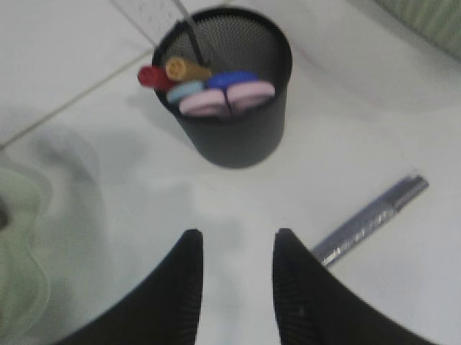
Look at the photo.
Question: What advance is still needed to bring the fingertips level with the silver glitter glue pen @ (390, 204) (mm)? No need to be exact.
Answer: around 133 millimetres

Question: am i left of the silver glitter glue pen @ (390, 204)
Write 1 for yes and 0 for no.
Answer: 1

